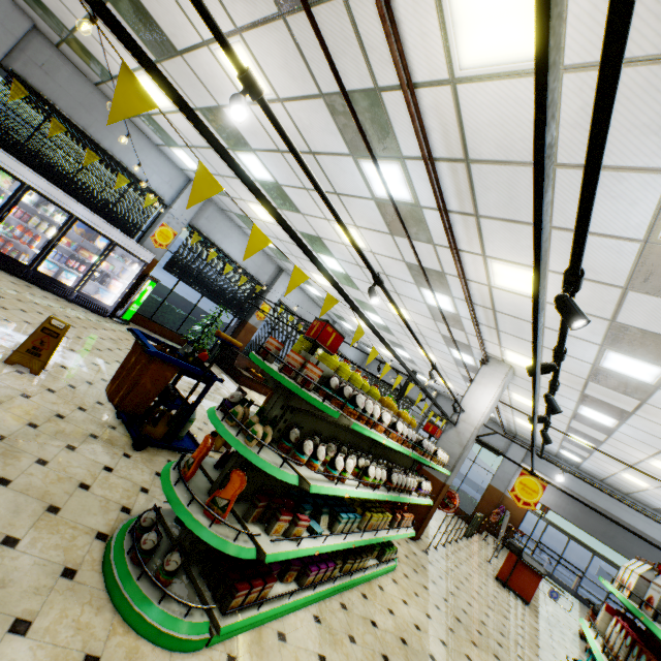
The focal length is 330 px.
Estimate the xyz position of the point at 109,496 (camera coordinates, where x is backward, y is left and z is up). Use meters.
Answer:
(-3.20, 2.13, -1.60)

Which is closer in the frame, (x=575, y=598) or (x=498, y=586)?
(x=498, y=586)

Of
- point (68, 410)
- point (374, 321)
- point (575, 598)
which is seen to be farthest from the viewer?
point (575, 598)

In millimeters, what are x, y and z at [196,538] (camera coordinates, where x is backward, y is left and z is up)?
(-2742, 1110, -1727)

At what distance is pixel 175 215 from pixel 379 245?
737 centimetres

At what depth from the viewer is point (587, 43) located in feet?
7.52

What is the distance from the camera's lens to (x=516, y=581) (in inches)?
361

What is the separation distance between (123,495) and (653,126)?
5583 millimetres

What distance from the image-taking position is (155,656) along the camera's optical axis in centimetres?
214

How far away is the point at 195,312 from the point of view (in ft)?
71.6

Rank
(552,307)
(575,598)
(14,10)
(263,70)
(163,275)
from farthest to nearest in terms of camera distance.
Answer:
(163,275)
(575,598)
(14,10)
(552,307)
(263,70)

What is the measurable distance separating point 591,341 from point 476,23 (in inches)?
197

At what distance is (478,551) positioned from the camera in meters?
11.8

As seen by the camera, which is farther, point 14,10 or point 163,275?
point 163,275

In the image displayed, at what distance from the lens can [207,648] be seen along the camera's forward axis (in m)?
2.40

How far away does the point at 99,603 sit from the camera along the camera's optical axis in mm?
2229

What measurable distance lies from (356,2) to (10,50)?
29.6 ft

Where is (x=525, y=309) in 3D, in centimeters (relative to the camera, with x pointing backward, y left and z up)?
(-579, -341, 37)

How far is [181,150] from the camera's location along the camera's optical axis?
29.2 feet

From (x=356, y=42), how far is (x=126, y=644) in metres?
5.23

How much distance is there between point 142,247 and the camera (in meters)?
9.52

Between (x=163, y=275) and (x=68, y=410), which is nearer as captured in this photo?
(x=68, y=410)

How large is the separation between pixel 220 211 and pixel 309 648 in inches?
474
